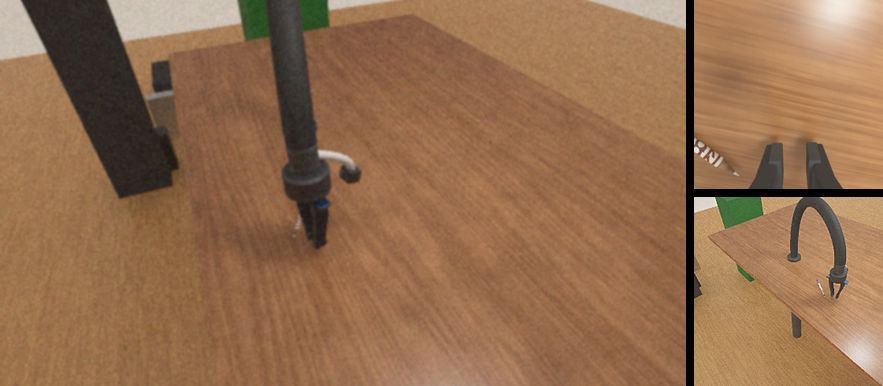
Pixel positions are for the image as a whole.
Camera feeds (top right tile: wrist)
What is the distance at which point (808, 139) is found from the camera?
4.96 inches

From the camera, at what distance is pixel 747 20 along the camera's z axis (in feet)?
0.334

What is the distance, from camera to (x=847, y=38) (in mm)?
104

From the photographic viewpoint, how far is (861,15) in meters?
0.100

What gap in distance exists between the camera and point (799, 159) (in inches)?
5.18

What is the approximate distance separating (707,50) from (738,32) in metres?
0.022

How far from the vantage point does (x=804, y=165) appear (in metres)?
0.133

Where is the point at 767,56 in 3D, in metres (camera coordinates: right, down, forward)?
(-0.013, -0.023, 0.108)

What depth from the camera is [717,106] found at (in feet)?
0.390

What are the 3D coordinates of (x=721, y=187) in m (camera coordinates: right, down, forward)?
(-0.053, 0.075, 0.140)

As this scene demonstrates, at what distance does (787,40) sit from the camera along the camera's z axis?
0.344 feet

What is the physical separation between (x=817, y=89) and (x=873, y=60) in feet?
0.132

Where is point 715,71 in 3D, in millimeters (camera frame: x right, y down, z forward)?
(-46, -15, 111)

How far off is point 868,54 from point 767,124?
81 mm

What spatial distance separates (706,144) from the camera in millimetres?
128
